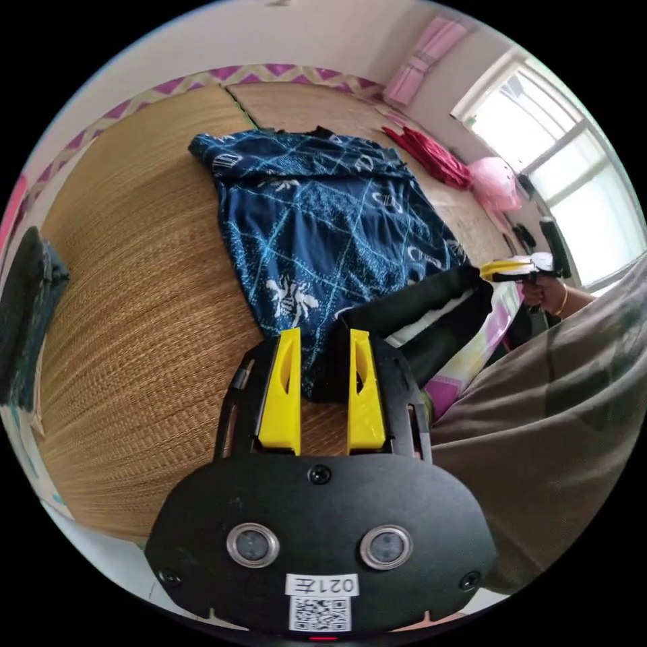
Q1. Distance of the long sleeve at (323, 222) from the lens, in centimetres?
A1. 27.8

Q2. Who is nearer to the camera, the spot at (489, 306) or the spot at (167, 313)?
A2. spot at (167, 313)

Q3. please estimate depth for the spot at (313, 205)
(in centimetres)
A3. 27.7

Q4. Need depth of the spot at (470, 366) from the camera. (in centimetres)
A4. 32.1

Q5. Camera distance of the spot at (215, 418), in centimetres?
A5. 18.2

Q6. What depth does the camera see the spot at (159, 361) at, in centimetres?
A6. 17.7

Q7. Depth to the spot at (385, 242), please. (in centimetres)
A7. 32.0

